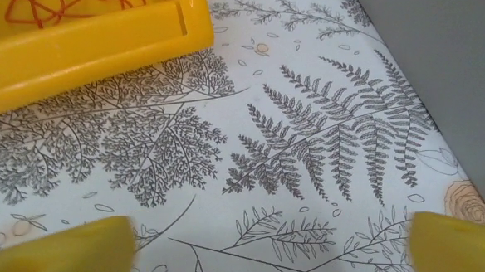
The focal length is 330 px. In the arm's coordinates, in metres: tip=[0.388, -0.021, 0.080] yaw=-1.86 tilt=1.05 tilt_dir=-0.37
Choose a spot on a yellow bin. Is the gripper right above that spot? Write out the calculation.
Yellow bin: pixel (52, 60)
Where the gripper would land: (253, 265)
Offset right in the image: about -0.093 m
Offset up in the image: about 0.075 m
Image right, in the arm's axes = (cos(yaw), sin(yaw)) = (cos(-1.86), sin(-1.86)) = (-0.285, -0.958)
Image up, in the arm's axes = (-sin(yaw), cos(yaw)) = (0.958, -0.285)
Move = offset right * image right + offset up * image up = -0.093 * (-0.285, -0.958) + 0.075 * (0.958, -0.285) = (0.098, 0.068) m
New position = tip + move = (0.388, -0.021) + (0.098, 0.068) = (0.486, 0.047) m
Distance to move = sqrt(0.098^2 + 0.068^2) = 0.119 m
Lined up (within 0.02 m)? 0.119 >= 0.02, so no
